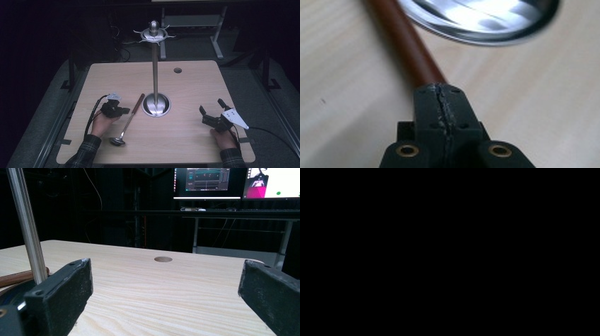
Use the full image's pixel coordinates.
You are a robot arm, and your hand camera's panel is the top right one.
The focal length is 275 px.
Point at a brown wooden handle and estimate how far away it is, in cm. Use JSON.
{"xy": [393, 19], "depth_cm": 15.4}
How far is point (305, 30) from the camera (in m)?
0.154
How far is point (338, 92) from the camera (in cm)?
14.1
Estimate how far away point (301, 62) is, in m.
0.145
